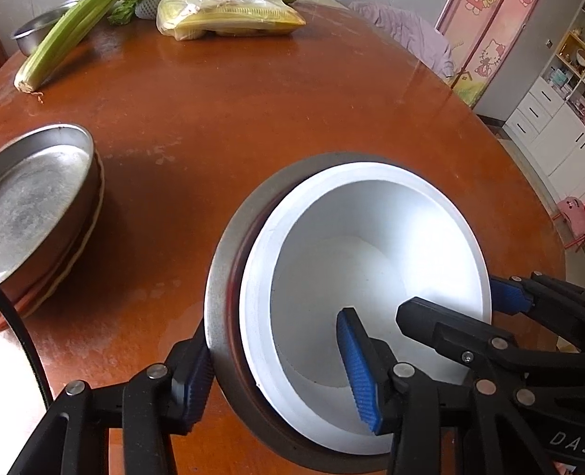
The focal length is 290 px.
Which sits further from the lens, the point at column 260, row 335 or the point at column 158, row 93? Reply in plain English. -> That's the point at column 158, row 93.
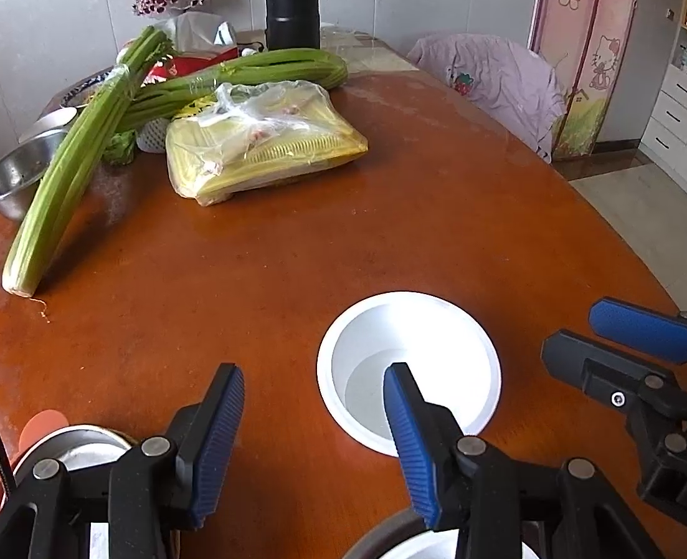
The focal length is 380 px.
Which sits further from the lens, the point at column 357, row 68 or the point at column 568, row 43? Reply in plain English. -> That's the point at column 568, row 43.
